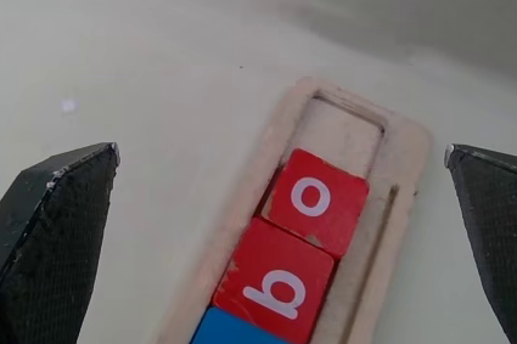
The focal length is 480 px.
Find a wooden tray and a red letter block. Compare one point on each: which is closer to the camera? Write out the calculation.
Wooden tray: pixel (367, 141), depth ~ 18.5 cm
Red letter block: pixel (273, 285), depth ~ 14.7 cm
Comparison: 14.7 < 18.5
Answer: red letter block
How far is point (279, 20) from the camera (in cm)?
20.8
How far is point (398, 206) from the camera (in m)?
0.173
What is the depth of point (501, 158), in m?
0.086
